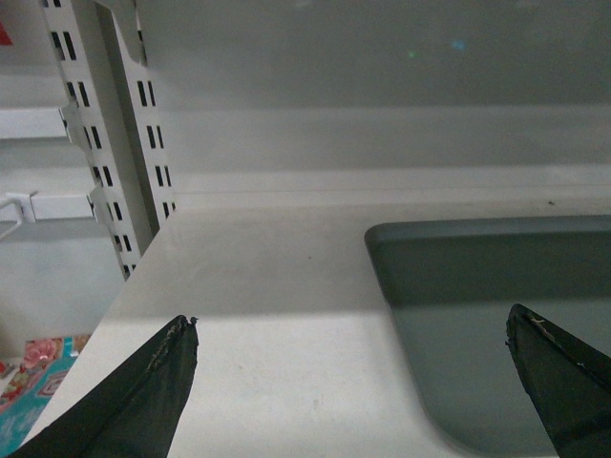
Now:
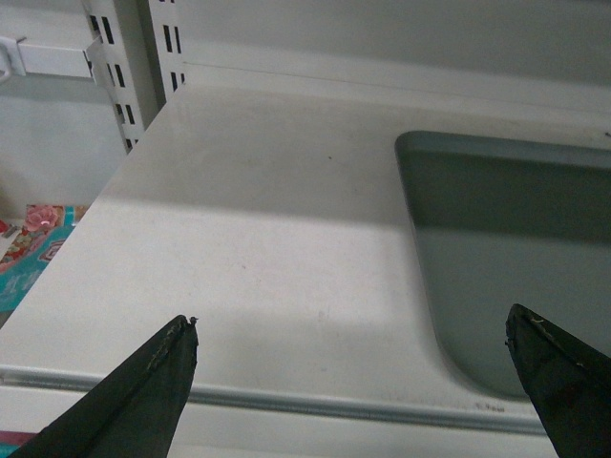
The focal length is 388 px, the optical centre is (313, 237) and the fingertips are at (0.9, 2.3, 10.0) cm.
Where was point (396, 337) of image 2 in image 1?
[388, 413]
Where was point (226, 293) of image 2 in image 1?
[225, 394]
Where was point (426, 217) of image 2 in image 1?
[400, 298]
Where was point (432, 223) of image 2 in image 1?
[407, 302]
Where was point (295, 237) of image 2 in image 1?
[285, 333]
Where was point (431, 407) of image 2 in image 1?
out of view
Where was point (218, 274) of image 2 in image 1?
[217, 377]
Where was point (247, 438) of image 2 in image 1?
out of view
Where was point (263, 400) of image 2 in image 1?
out of view
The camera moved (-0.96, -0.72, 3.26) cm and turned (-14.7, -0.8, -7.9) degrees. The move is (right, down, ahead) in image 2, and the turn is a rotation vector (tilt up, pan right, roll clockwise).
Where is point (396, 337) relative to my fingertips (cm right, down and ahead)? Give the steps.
Match in image 1: (388, 413)
Lens distortion: small
With the camera's turn undone = (388, 413) rotated by (14.7, 0.8, 7.9) degrees = (371, 312)
Disparity in x = 371 − 396 = -25 px
Pixels from centre = 371 − 313 = 58 px
Depth = (focal length × move right − pixels from centre × move ahead) / disparity = (388 × (-0.96) − 58 × 3.26) / (-25) = (-372.48 − 189.08) / (-25) = -561.56 / (-25) = 22.5 cm
Right of the camera = (x − centre x) × depth / focal length = (396 − 313) × 22.5 / 388 = 4.8 cm
Down from the camera = (y − centre y) × depth / focal length = (337 − 237) × 22.5 / 388 = 5.8 cm
Offset = (right, down, depth) − fingertips = (4.8, 5.8, 22.5) − (0.9, 2.3, 10.0) = (3.9, 3.5, 12.5) cm
If I closed now, would that point be between the fingertips? no
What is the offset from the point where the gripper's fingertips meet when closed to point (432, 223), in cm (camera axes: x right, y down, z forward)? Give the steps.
Match in image 1: (407, 302)
Lens distortion: small
With the camera's turn undone = (407, 302) rotated by (14.7, 0.8, 7.9) degrees = (409, 215)
Disparity in x = 409 − 432 = -23 px
Pixels from centre = 409 − 313 = 96 px
Depth = (focal length × move right − pixels from centre × move ahead) / disparity = (388 × (-0.96) − 96 × 3.26) / (-23) = (-372.48 − 312.96) / (-23) = -685.44 / (-23) = 29.8 cm
Right of the camera = (x − centre x) × depth / focal length = (432 − 313) × 29.8 / 388 = 9.1 cm
Down from the camera = (y − centre y) × depth / focal length = (223 − 237) × 29.8 / 388 = -1.1 cm
Offset = (right, down, depth) − fingertips = (9.1, -1.1, 29.8) − (0.9, 2.3, 10.0) = (8.2, -3.4, 19.8) cm
If I closed now, would that point be between the fingertips? no
